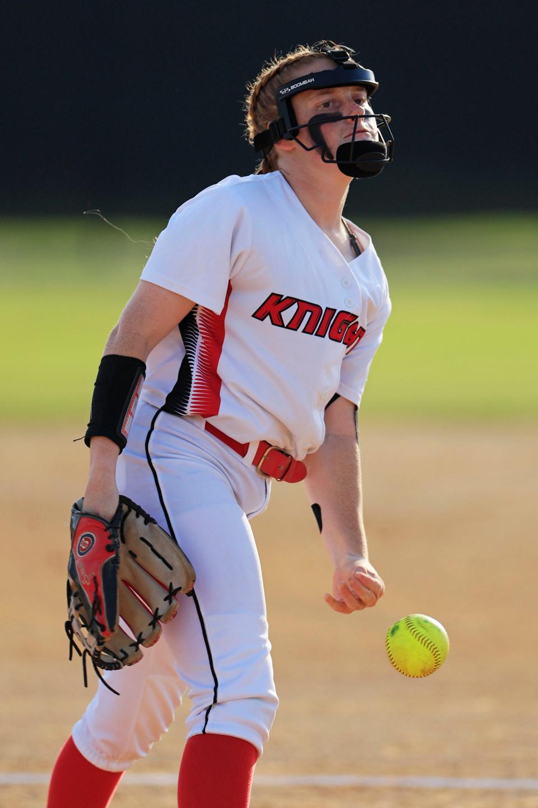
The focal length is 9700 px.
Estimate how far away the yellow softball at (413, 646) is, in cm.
1438.8
